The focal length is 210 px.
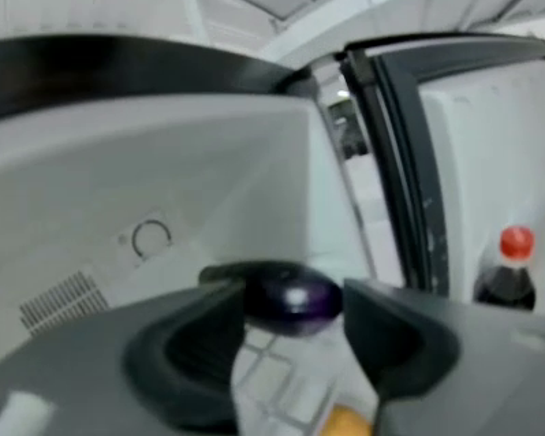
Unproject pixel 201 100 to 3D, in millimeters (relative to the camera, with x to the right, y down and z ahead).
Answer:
(-23, -36, 57)

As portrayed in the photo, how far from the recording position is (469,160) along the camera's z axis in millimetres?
115

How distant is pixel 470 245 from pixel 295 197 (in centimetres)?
15.1

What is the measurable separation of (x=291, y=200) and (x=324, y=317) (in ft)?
0.279

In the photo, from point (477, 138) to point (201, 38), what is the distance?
704 mm

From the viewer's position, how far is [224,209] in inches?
8.18

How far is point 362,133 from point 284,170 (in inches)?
2.37

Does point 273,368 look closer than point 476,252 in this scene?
No

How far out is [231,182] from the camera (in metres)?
0.184

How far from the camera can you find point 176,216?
0.815 ft

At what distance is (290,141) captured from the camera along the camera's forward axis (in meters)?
0.132

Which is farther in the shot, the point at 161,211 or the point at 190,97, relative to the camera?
the point at 161,211

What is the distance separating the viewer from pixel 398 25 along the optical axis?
0.341 metres

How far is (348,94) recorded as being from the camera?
105 mm

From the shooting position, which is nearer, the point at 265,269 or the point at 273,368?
the point at 265,269

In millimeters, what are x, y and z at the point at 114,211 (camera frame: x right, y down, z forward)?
(-167, -1, 193)

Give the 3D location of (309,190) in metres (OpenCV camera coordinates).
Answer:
(0.026, -0.019, 0.143)

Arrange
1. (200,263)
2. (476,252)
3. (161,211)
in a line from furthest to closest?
(200,263), (161,211), (476,252)

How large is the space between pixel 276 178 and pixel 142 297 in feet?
0.654

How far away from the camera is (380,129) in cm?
10.3

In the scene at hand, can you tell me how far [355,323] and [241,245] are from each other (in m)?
0.152

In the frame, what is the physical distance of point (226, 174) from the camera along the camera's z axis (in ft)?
0.601

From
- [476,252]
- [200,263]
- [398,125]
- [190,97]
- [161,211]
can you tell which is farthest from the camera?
[200,263]
